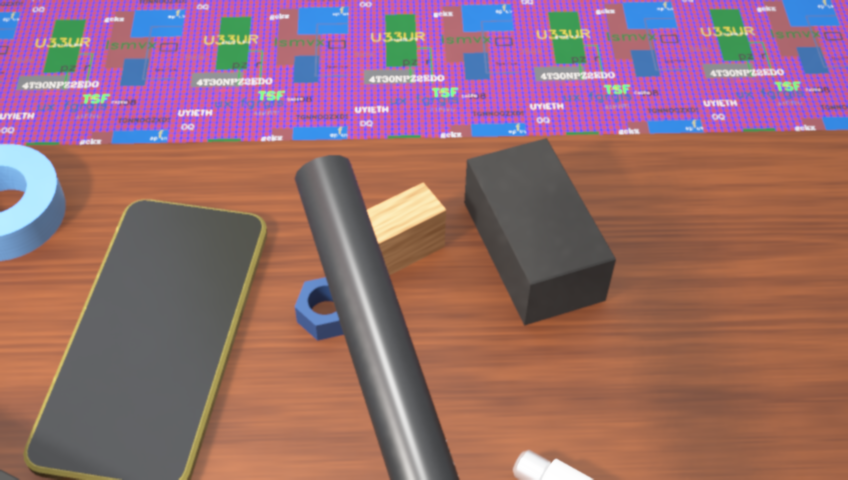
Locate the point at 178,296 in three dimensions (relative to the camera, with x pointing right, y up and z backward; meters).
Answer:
(-0.117, -0.027, -0.536)

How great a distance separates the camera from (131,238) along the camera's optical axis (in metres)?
0.556

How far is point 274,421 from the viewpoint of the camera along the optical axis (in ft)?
1.657

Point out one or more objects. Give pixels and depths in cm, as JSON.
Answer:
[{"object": "phone", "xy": [149, 346], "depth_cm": 51.9}, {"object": "box", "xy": [537, 231], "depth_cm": 52.6}]

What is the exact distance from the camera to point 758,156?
604mm

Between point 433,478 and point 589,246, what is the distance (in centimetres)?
19.5

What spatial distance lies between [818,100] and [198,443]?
5.092ft

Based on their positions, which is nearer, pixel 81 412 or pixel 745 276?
pixel 81 412

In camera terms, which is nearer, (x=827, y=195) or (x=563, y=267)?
(x=563, y=267)

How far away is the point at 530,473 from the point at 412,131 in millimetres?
1322

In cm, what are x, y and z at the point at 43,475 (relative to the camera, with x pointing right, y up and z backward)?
(-16.4, -10.2, -48.4)

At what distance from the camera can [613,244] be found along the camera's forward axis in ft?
1.861

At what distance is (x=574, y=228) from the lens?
528 mm

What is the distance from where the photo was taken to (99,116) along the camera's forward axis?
178.2 centimetres

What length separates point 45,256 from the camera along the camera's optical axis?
0.559m

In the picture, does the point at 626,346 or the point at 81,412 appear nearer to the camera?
the point at 81,412

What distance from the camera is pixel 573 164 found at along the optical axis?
0.599 meters

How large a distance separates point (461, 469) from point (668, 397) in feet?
0.336
